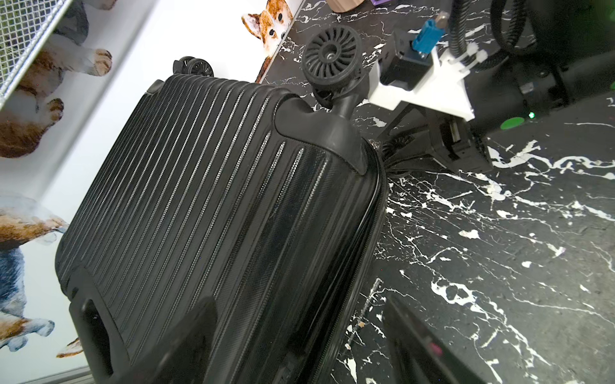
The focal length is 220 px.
fingertip approach distance the caster wheel at (332,58):
4.9 in
sideways and up-down end effector shift to the caster wheel at (332,58):
right: 0.9 in, up: 3.8 in
